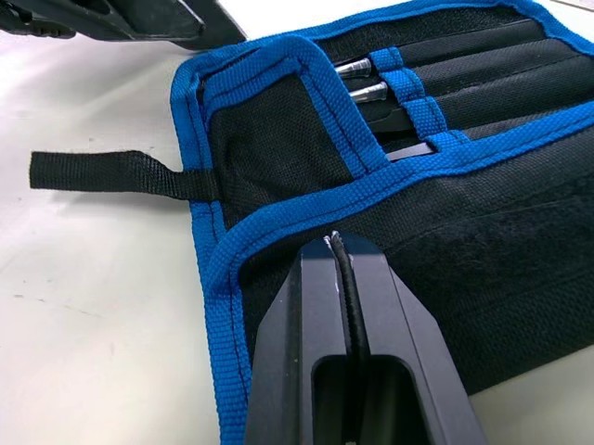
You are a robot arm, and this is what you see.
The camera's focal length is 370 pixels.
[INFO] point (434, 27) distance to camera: 15.6 centimetres
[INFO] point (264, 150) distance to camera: 12.6 centimetres
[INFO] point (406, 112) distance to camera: 12.9 centimetres
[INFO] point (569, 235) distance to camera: 9.6 centimetres
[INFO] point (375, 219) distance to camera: 10.4 centimetres
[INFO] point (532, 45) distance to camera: 15.4 centimetres
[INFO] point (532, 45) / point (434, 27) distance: 4.3 centimetres
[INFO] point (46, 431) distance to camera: 9.3 centimetres
